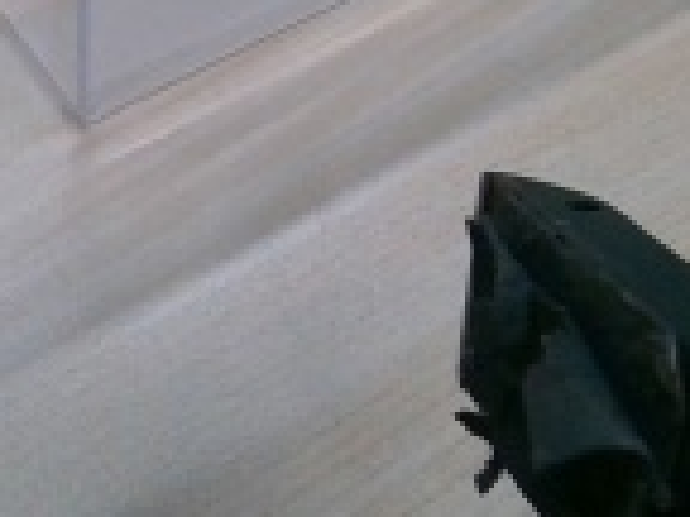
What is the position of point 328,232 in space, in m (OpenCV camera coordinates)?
(-0.003, -0.004, 0.168)

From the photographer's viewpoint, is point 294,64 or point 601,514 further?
point 294,64

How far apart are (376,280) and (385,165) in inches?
0.87

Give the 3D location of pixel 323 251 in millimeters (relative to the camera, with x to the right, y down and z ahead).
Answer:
(-4, -1, 166)

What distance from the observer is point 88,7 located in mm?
142

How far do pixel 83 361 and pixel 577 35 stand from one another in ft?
0.358

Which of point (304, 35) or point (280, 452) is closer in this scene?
point (280, 452)

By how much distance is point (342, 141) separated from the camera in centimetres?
17.7

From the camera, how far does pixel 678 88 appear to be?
0.648 feet

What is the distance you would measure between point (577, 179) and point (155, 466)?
0.281 ft

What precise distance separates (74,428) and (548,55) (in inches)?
4.28

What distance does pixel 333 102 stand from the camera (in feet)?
0.594

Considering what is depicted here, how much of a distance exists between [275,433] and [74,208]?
47 mm

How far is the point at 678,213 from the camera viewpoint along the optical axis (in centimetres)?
18.3

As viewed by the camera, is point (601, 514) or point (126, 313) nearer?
point (601, 514)

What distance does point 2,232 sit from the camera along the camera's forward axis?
0.510 ft

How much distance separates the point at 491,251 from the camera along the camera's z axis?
4.13 inches

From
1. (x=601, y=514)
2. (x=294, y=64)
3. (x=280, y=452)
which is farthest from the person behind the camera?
(x=294, y=64)

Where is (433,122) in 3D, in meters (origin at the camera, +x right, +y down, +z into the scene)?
(0.014, -0.023, 0.183)

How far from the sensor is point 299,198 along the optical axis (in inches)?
6.68

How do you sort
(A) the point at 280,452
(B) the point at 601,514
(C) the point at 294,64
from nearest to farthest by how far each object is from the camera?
1. (B) the point at 601,514
2. (A) the point at 280,452
3. (C) the point at 294,64

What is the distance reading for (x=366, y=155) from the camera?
17.7 centimetres

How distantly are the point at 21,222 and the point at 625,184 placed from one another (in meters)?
0.099
